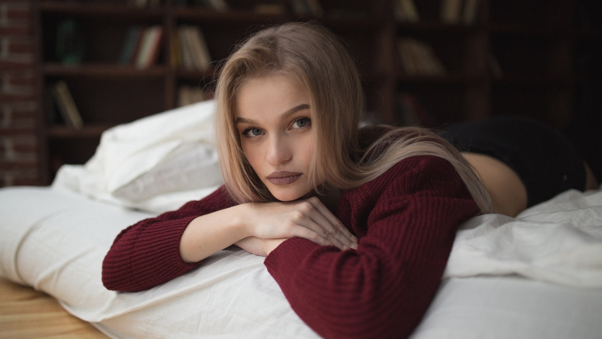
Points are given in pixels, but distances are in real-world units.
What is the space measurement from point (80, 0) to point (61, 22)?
0.64 feet

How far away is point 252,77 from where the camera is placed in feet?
2.49

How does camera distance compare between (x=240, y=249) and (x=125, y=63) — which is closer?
(x=240, y=249)

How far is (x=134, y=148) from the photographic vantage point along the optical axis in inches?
54.7

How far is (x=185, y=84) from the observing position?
2.95 metres

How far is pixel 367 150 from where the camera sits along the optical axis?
0.85 m

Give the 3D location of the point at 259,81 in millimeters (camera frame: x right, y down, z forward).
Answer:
(-70, -148, 751)

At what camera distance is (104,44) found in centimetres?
290

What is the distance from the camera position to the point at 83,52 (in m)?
2.75

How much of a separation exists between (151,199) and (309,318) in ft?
2.67

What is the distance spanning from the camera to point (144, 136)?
58.2 inches

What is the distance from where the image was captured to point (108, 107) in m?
2.96

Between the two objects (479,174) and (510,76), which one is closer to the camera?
(479,174)

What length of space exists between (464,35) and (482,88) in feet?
1.55

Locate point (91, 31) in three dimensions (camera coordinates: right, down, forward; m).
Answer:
(-1.34, -0.88, 2.86)

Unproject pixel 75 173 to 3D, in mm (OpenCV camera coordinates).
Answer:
(-852, 15, 1688)

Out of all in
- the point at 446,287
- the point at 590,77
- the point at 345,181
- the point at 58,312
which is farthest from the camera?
the point at 590,77

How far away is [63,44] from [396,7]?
2.13m

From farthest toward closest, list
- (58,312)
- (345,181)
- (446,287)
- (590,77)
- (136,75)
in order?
(136,75), (590,77), (58,312), (345,181), (446,287)

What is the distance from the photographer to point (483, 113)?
3166 millimetres

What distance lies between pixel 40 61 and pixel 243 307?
2481 millimetres

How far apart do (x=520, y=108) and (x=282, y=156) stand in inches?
134

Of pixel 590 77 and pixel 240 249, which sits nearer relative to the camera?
pixel 240 249
